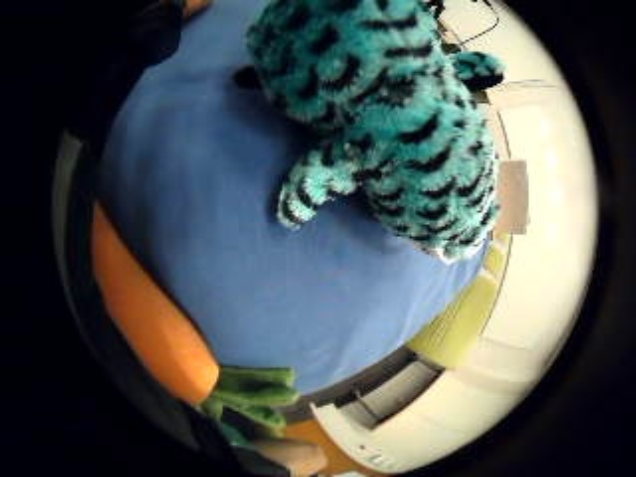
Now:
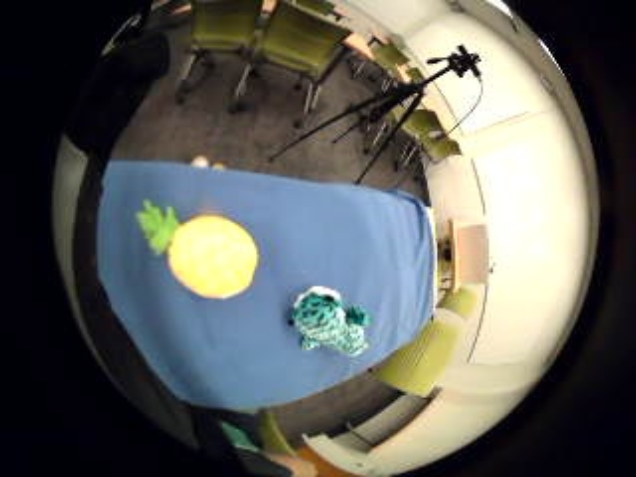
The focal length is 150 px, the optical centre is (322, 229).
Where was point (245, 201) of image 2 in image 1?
out of view
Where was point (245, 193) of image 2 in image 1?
out of view
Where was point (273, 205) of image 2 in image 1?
out of view
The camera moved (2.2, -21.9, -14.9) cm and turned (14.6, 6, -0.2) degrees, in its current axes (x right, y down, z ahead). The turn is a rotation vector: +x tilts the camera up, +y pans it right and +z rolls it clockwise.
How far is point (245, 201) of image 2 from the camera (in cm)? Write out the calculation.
Same point in image 1: out of view, so can't triangulate
Depth by eye ≈ 20.2 cm
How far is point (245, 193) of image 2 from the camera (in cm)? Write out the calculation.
Same point in image 1: out of view, so can't triangulate
Depth by eye ≈ 20.2 cm
